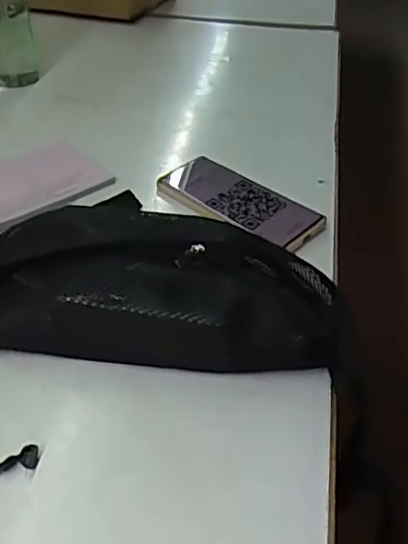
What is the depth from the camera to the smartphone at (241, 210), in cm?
57.8
